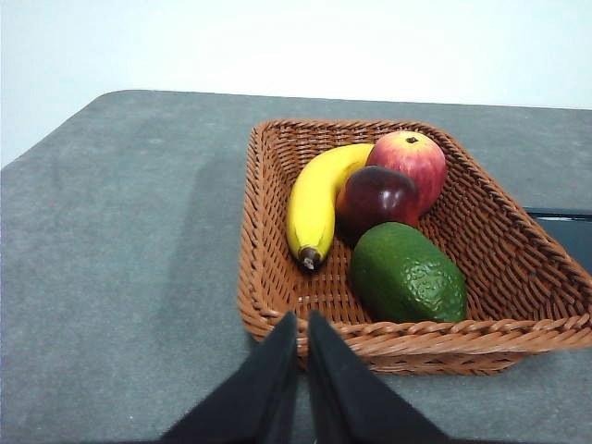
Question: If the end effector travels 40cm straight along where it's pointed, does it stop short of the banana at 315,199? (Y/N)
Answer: N

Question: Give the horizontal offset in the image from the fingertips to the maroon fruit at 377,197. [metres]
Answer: 0.054m to the right

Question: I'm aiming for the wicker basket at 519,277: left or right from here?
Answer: right

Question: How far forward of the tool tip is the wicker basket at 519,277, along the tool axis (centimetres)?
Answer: 13.5cm

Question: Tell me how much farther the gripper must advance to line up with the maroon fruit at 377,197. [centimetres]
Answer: 18.7cm

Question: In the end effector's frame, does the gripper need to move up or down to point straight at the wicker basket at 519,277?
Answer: down

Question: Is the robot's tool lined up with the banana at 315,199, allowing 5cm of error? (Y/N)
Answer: Y

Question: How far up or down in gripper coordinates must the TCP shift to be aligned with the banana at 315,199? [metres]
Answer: 0.025m down

